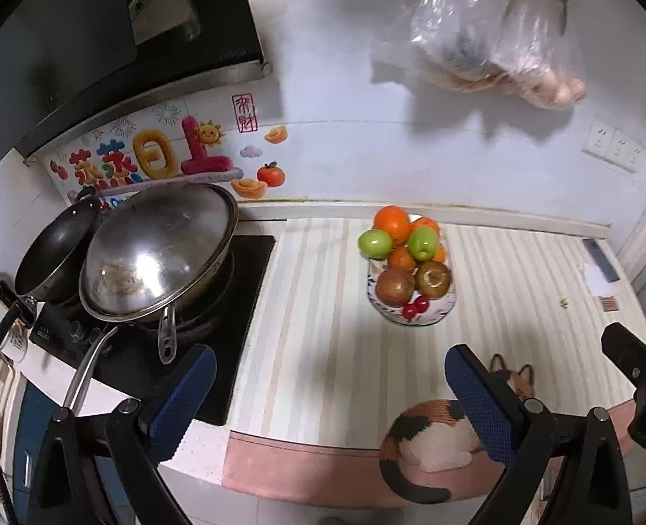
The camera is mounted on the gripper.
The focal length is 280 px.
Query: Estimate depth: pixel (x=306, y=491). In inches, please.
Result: Maybe 11.2 inches.
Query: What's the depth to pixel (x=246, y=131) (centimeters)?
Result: I'd say 49.5 centimeters.
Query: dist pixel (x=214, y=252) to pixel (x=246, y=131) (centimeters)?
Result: The distance is about 26.9 centimeters.
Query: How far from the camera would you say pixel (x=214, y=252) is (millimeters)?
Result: It's roughly 378 millimeters from the lens.
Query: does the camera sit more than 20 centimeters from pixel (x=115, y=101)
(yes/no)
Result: yes
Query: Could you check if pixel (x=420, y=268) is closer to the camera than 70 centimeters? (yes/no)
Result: yes
